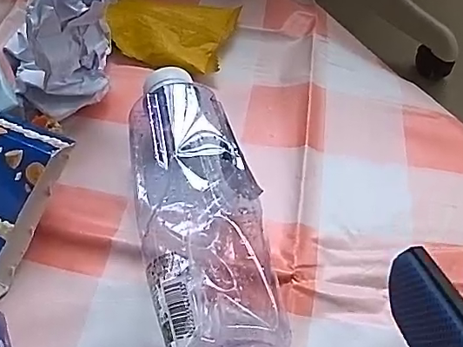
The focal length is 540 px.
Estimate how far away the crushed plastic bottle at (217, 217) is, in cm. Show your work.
Physical size ≈ 6.2 cm
Edges: (138, 234), (262, 208)
Size in the image = √((262 - 138)² + (234 - 208)²) = 127 px
Distance from the camera = focal length · physical size / size in the image = 540 · 6.2 / 127 = 26.4 cm
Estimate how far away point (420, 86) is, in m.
0.756
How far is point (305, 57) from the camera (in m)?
0.386
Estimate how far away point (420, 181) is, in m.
0.308
